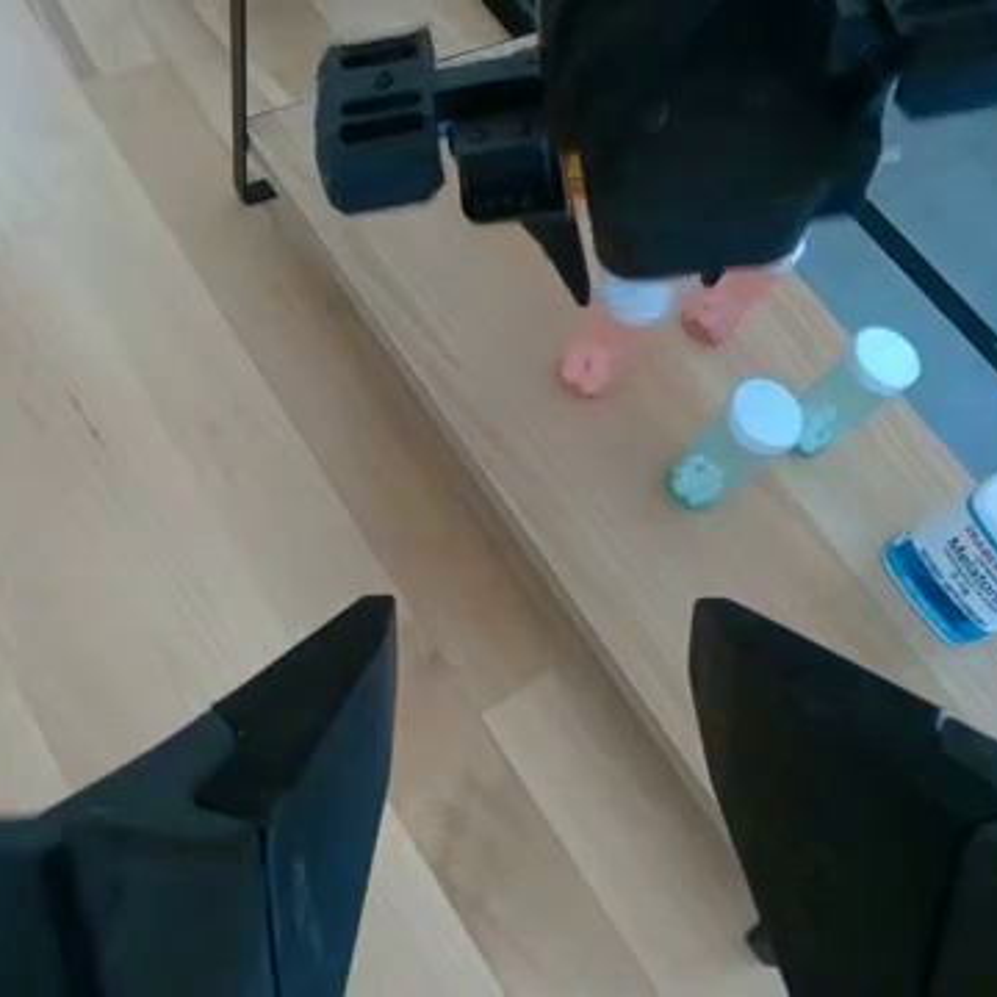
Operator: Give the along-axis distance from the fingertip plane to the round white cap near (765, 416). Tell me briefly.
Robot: 8.0 inches forward.
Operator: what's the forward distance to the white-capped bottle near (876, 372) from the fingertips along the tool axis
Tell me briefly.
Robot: 9.1 inches or so.
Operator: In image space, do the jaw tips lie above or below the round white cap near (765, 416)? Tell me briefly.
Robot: The jaw tips appear below the round white cap near (765, 416) in the image.
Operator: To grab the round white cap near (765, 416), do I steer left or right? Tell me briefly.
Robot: Should be right.
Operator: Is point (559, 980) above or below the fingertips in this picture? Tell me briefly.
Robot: In the picture, point (559, 980) is below the fingertips.
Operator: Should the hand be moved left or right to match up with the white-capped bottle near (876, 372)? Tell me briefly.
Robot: Should be right.
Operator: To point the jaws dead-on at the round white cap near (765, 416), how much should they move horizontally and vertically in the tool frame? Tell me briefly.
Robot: Shift 3.7 inches right and 1.1 inches down.
